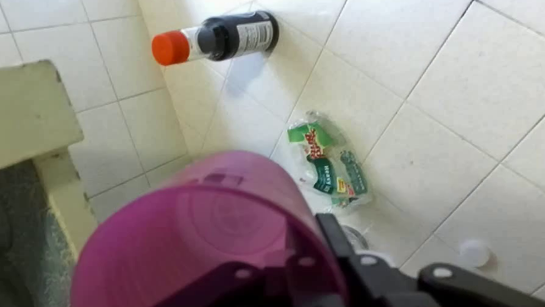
Depth estimate for the plastic bottle at (231, 36), please. (Unit: millimeters)
471 mm.
Depth estimate for the plastic packet, please. (Unit: millimeters)
531 mm.
Tell me the width of the plastic bottle at (231, 36) in the real world. (Unit: millimeters)
43 mm.
